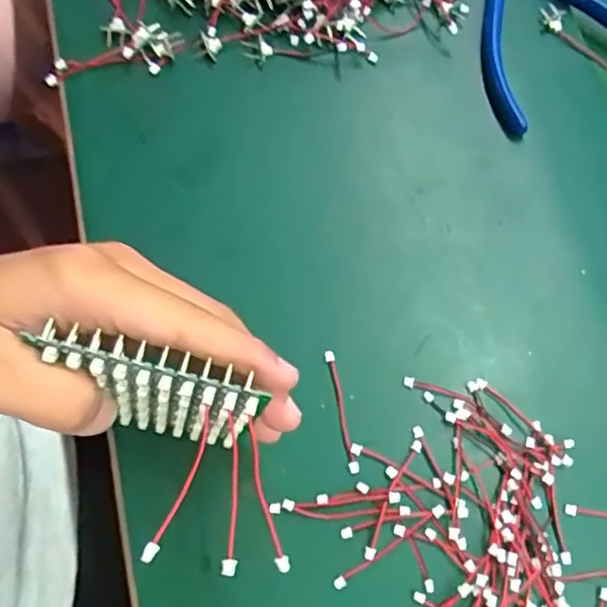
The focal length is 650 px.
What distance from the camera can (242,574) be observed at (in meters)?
0.287

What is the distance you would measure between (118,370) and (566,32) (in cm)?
31.9

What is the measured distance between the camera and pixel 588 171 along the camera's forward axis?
347mm

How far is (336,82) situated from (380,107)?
0.096 ft

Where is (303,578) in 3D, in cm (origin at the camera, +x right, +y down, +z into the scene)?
(0.1, 12.1, 28.5)

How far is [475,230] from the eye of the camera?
0.332 m

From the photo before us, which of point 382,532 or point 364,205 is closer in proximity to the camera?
point 382,532

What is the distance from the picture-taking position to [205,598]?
0.287 metres

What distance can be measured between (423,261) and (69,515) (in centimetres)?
28.1

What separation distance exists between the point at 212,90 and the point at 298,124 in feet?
0.166

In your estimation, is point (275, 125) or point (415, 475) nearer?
point (415, 475)

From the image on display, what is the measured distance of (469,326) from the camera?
0.319 meters

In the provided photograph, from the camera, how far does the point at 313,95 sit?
364 mm

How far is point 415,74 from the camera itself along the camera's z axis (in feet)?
1.204

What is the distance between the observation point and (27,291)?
223 millimetres

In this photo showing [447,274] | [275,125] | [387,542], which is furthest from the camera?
[275,125]

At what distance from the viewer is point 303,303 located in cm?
32.9

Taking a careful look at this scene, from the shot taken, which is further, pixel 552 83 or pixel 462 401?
pixel 552 83

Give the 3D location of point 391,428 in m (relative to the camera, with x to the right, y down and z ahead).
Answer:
(0.042, 0.059, 0.303)

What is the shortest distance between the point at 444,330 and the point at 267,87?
16.7 centimetres

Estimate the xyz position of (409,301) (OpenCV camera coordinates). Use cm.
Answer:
(5.4, -0.1, 32.2)

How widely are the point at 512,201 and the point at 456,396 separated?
0.365 ft

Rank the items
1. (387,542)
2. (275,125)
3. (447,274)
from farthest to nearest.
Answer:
(275,125) > (447,274) > (387,542)
